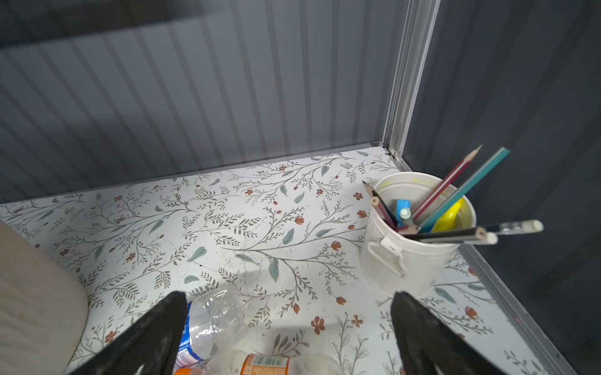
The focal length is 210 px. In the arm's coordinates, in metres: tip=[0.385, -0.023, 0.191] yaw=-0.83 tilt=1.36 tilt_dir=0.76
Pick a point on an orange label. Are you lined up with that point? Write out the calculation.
Orange label: pixel (261, 361)
Where the gripper would land if it went straight down: below the image
Offset right in the image ≈ -0.037 m
Offset up in the image ≈ 0.010 m
Image right, in the arm's axes = (cos(yaw), sin(yaw)) = (cos(-0.83), sin(-0.83)) = (0.675, -0.738)
Image up, in the arm's axes = (-sin(yaw), cos(yaw)) = (0.738, 0.675)
Move = offset right × image right + offset up × image up = -0.037 × (0.675, -0.738) + 0.010 × (0.738, 0.675) = (-0.018, 0.034) m
New position = tip + move = (0.385, -0.023) + (-0.018, 0.034) = (0.367, 0.011) m
Distance to move = √((-0.018)² + 0.034²) = 0.038 m
Lined up (within 0.02 m)? 0.038 ≥ 0.02, so no
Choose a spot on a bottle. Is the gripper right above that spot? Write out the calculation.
Bottle: pixel (216, 327)
Where the gripper would land if it went straight down: below the image
Offset right in the image ≈ -0.086 m
Offset up in the image ≈ 0.038 m
Image right, in the arm's axes = (cos(yaw), sin(yaw)) = (cos(-0.83), sin(-0.83)) = (0.675, -0.738)
Image up, in the arm's axes = (-sin(yaw), cos(yaw)) = (0.738, 0.675)
Move = offset right × image right + offset up × image up = -0.086 × (0.675, -0.738) + 0.038 × (0.738, 0.675) = (-0.030, 0.089) m
New position = tip + move = (0.385, -0.023) + (-0.030, 0.089) = (0.355, 0.066) m
Distance to move = √((-0.030)² + 0.089²) = 0.094 m
Lined up (within 0.02 m)? 0.094 ≥ 0.02, so no
